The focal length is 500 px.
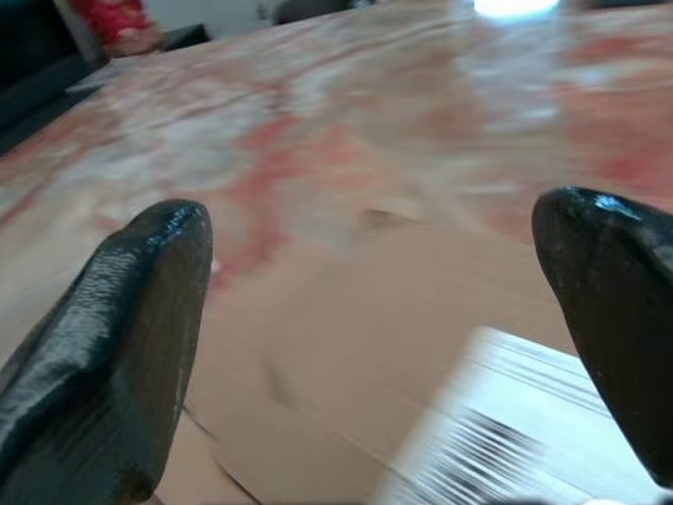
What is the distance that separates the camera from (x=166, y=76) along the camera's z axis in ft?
2.28

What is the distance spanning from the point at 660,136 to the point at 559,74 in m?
0.12

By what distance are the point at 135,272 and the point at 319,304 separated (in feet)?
0.49

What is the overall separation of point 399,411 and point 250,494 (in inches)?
2.07

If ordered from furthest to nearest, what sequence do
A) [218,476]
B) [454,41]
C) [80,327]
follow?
1. [454,41]
2. [218,476]
3. [80,327]

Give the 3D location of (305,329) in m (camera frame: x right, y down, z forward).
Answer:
(-0.013, 0.031, 0.201)

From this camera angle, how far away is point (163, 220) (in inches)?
3.19

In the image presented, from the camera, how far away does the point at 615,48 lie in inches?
15.40

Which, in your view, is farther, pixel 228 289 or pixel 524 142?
pixel 524 142

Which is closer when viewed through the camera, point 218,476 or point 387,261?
point 218,476

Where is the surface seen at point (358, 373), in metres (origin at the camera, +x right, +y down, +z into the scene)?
(0.008, 0.043, 0.176)

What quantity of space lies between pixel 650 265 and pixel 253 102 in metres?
0.47

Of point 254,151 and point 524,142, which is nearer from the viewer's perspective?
point 524,142

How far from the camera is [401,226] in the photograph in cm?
25.0

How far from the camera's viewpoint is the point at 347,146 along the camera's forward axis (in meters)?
0.36

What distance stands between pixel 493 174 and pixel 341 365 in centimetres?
15.9

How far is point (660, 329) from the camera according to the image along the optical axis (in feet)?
0.22

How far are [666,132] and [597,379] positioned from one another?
0.26 meters

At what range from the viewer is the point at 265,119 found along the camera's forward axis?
44.2cm

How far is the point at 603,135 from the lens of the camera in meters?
0.29

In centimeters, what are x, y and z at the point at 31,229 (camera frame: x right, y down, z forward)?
(-23.1, -1.7, 36.6)

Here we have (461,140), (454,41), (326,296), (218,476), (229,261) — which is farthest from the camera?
(454,41)

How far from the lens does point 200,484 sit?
0.16m
